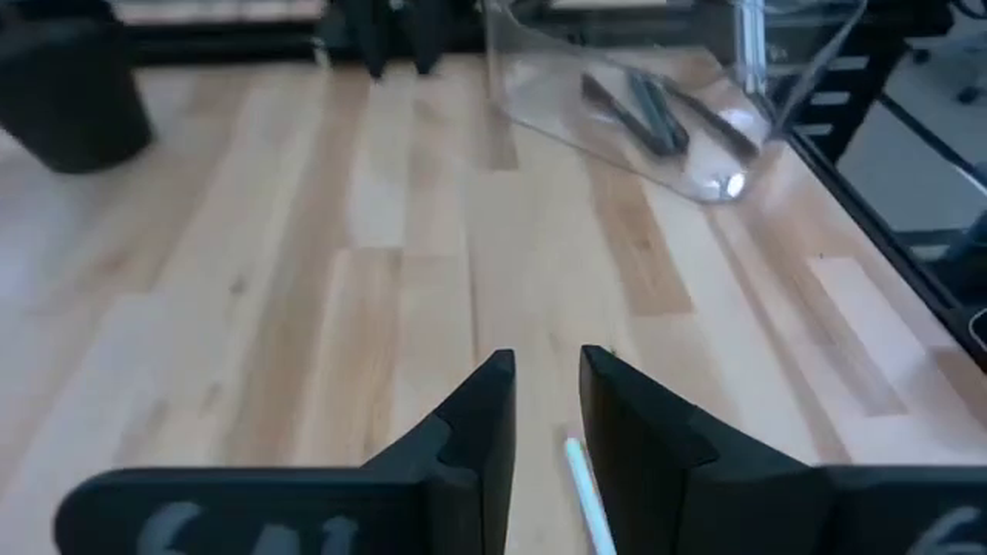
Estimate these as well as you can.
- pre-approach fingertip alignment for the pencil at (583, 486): right: 2.8 cm / down: 10.9 cm
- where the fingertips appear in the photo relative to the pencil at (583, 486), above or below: above
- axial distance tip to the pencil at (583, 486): 8.4 cm
